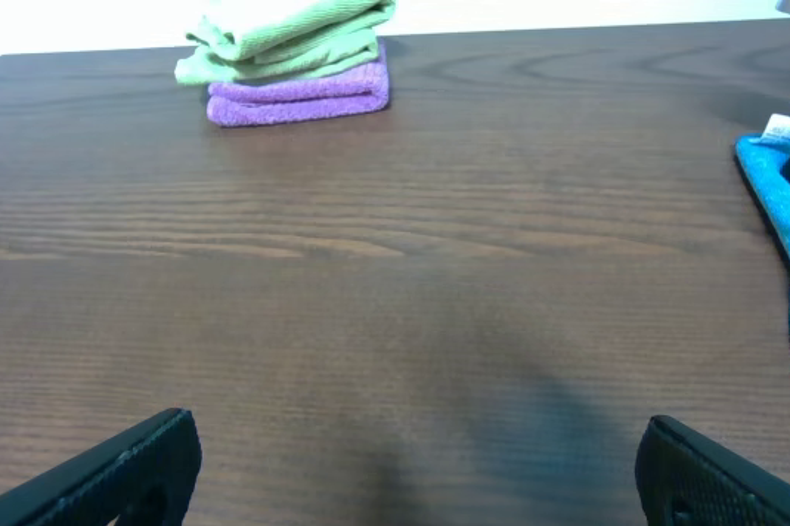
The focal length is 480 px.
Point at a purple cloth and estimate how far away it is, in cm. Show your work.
Position in the image: (343, 95)
Endpoints: (208, 117), (387, 75)
Size in the image = sqrt((387 - 208)**2 + (117 - 75)**2) = 184 px
Physical size ~ 15.5 cm
Distance from the camera = focal length * physical size / size in the image = 480 * 15.5 / 184 = 40.4 cm
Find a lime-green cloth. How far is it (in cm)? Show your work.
Position in the image: (313, 39)
Endpoints: (197, 42), (375, 42)
Size in the image = 375 - 197 = 178 px
Physical size ~ 15.2 cm
Distance from the camera = focal length * physical size / size in the image = 480 * 15.2 / 178 = 41.0 cm
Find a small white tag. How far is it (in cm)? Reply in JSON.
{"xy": [786, 127], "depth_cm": 30.9}
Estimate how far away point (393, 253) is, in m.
0.29
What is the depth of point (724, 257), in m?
0.27
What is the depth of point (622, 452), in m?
0.20
